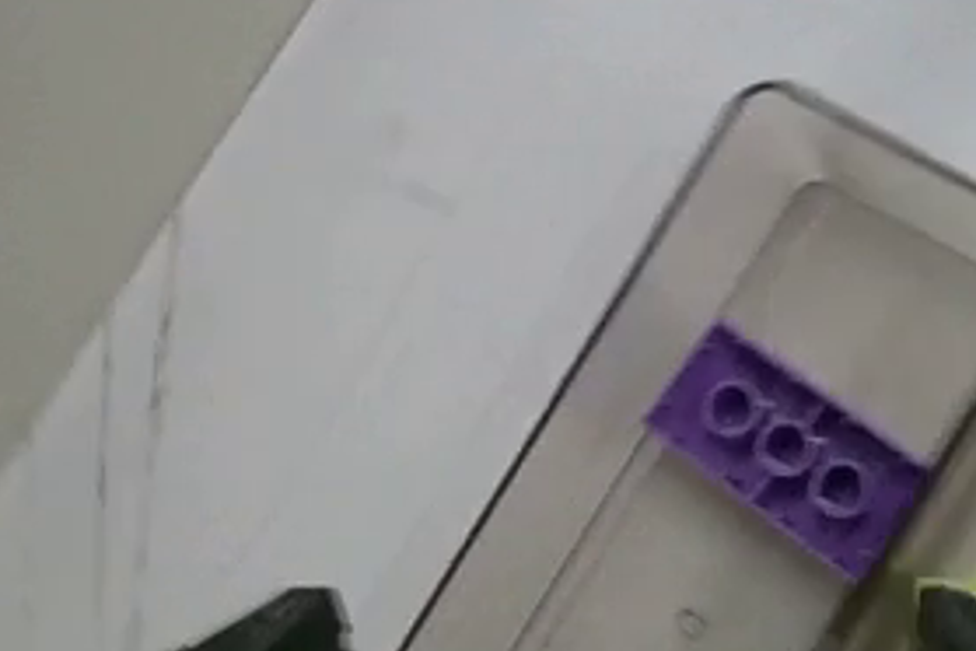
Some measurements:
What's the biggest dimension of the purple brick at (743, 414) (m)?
0.061 meters
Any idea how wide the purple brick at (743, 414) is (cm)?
3.0 centimeters
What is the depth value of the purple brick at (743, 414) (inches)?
12.5 inches
